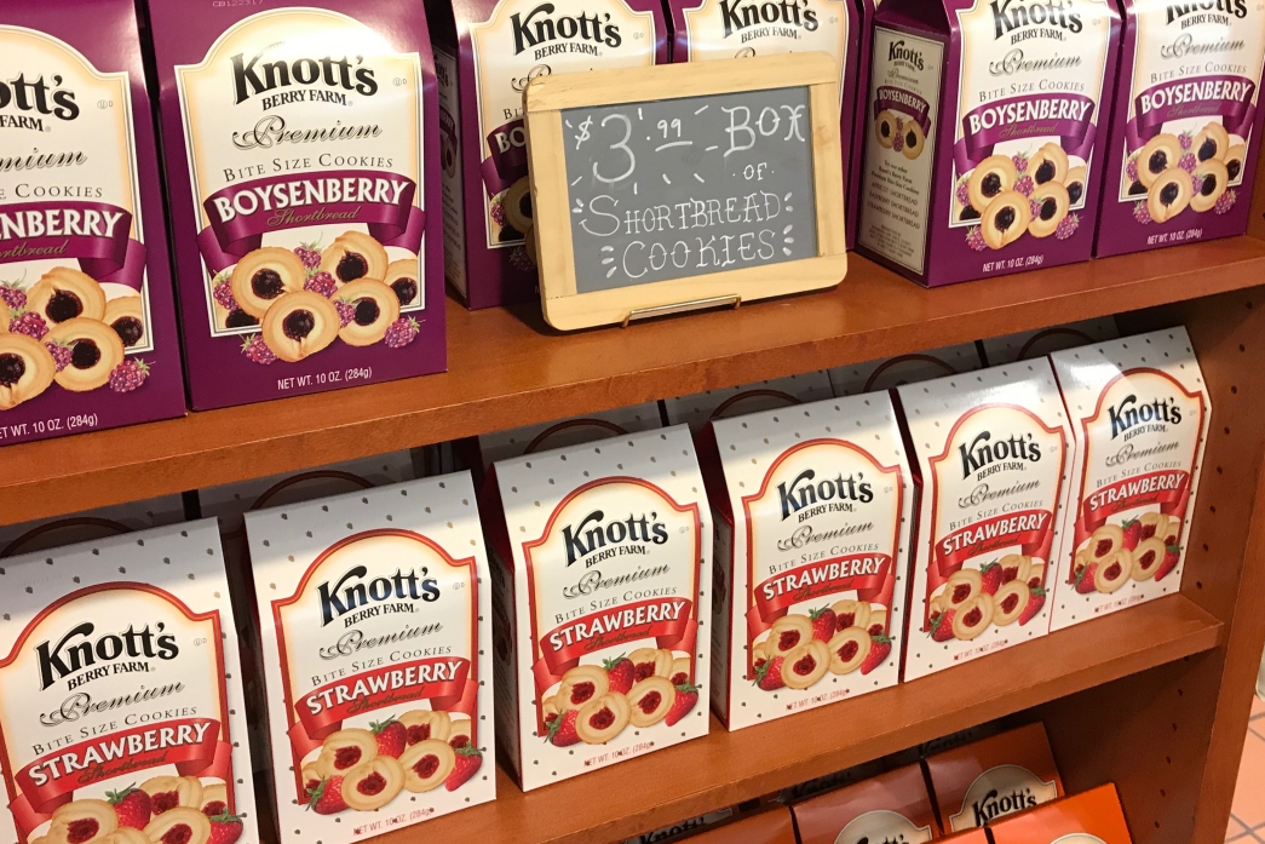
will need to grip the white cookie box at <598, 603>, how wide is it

I'd estimate 127 mm.

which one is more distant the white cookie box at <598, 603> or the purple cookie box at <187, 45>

The more distant is the white cookie box.

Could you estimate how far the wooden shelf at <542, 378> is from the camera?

Its depth is about 964 mm.

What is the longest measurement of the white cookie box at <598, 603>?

I make the white cookie box at <598, 603> about 200 mm.

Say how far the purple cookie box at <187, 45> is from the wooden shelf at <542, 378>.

I'd say 258 mm.

